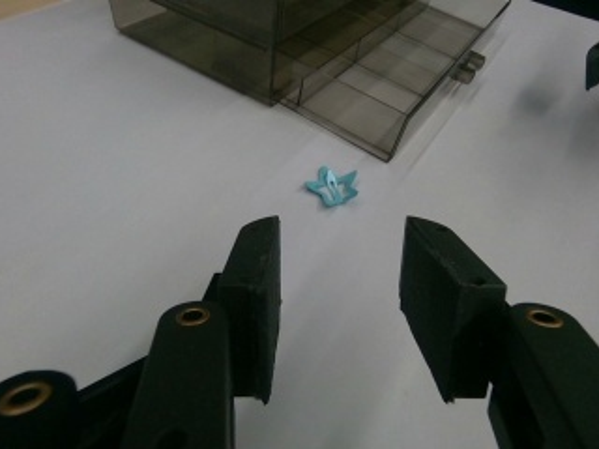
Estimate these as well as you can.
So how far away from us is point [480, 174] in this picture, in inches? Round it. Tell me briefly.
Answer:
The camera is separated from point [480, 174] by 9 inches.
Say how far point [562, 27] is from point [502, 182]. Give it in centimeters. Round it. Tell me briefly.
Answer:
The straight-line distance between point [562, 27] and point [502, 182] is 26 centimeters.
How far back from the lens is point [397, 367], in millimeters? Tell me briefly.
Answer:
In camera coordinates, point [397, 367] has a depth of 154 millimeters.
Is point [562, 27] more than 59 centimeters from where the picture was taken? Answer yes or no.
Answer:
No
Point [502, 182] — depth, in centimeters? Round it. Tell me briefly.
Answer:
Measured from the camera, point [502, 182] is 23 centimeters away.
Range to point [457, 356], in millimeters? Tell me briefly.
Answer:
From the lens, point [457, 356] is about 73 millimeters away.
